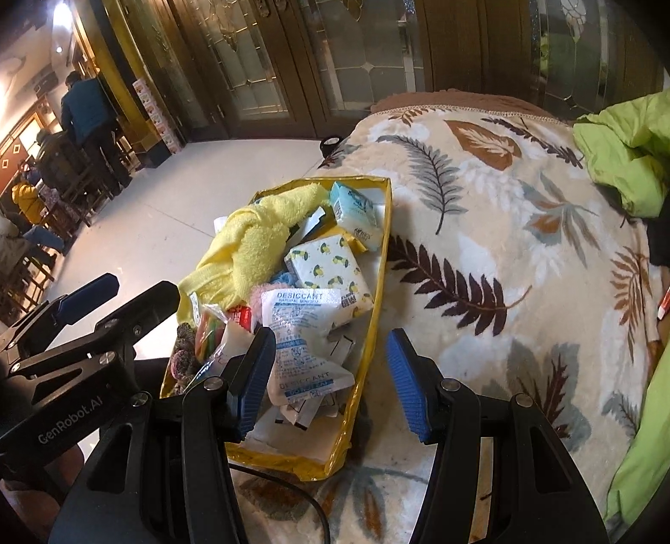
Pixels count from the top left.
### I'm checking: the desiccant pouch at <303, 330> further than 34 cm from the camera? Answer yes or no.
no

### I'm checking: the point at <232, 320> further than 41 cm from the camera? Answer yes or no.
no

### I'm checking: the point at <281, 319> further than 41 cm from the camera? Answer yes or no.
no

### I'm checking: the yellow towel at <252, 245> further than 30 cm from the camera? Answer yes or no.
no

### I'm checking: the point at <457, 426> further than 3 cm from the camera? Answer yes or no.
yes

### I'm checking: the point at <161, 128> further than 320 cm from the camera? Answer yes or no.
no

